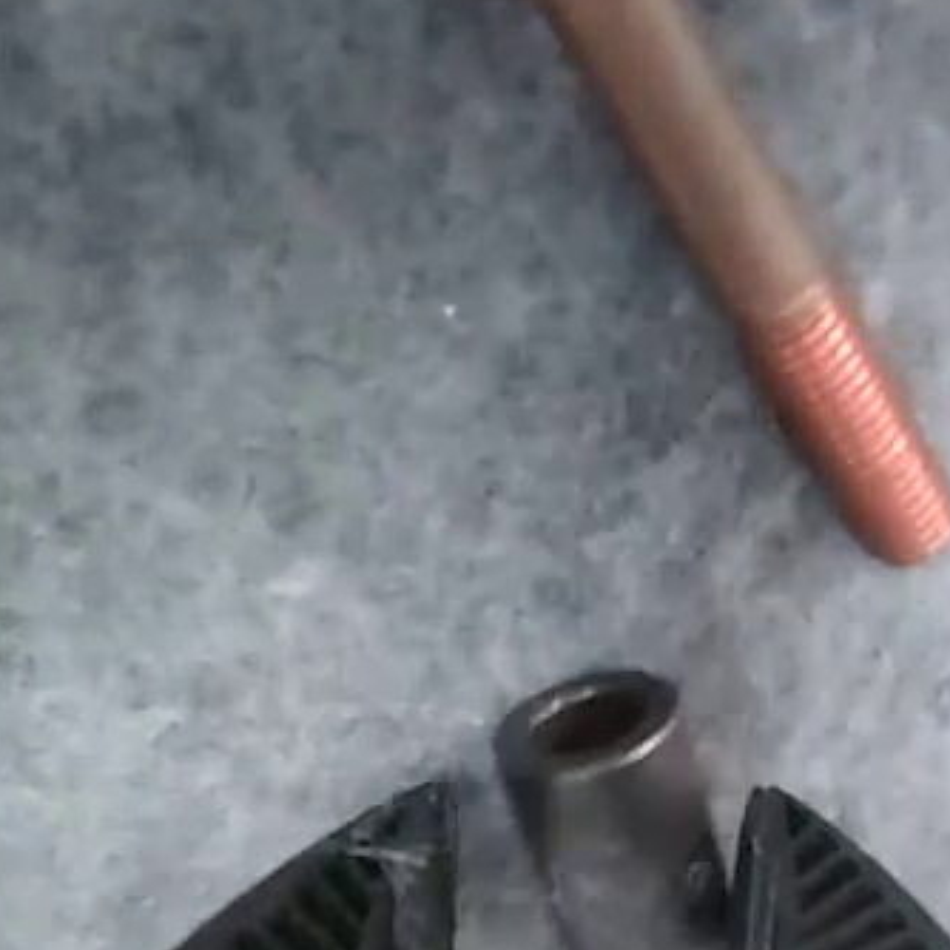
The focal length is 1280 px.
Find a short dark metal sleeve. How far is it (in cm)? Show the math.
Pixel: (621, 866)
Edge pixels: (546, 890), (719, 834)
Size in pixels = √((719 - 546)² + (890 - 834)²) = 182 px
Actual size ≈ 1.8 cm
Depth = focal length · actual size / size in pixels = 1280 · 1.8 / 182 = 12.7 cm
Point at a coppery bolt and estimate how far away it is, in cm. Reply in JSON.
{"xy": [740, 237], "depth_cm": 11.2}
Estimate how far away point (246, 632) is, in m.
0.12
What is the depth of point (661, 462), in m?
0.12
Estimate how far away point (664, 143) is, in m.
0.11
